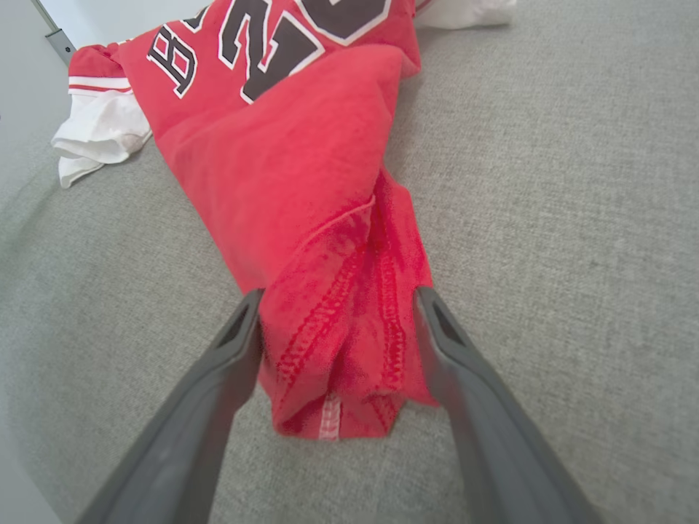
Input: In this picture, how far from the camera is the spot at pixel (64, 36)?
A) 135.5 centimeters
B) 199.4 centimeters
C) 293.4 centimeters
D) 92.1 centimeters
Output: D)
Input: Seen from the camera, which is farther off, the spot at pixel (459, 197) or the spot at pixel (164, 62)?
A) the spot at pixel (164, 62)
B) the spot at pixel (459, 197)
Output: A)
Input: How far apart, point to point, are the spot at pixel (164, 62) and the spot at pixel (194, 424)?
A) 25.0 centimeters
B) 16.2 centimeters
Output: A)
Input: Estimate the distance between the camera and the spot at pixel (322, 191).
A) 11.4 centimeters
B) 6.4 centimeters
Output: A)
Input: At what distance from the camera does the spot at pixel (609, 94) appear?
A) 3.3 centimeters
B) 7.0 centimeters
C) 15.1 centimeters
Output: C)
Input: Depth-wise, the spot at pixel (194, 424) or the spot at pixel (507, 94): which comes first?
A) the spot at pixel (194, 424)
B) the spot at pixel (507, 94)
Output: A)
Input: How far apart are the spot at pixel (64, 36) and the spot at pixel (322, 191) in real space, point to point?
A) 909.4 centimeters
B) 464.4 centimeters
C) 121.1 centimeters
D) 237.2 centimeters
Output: C)
